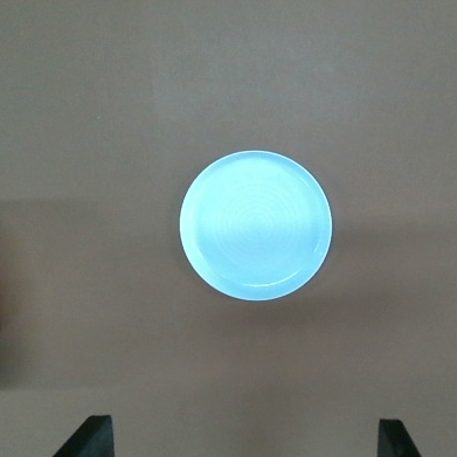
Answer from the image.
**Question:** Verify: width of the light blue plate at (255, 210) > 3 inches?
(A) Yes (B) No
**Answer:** A

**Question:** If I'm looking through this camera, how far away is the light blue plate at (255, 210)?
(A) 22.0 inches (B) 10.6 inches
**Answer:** A

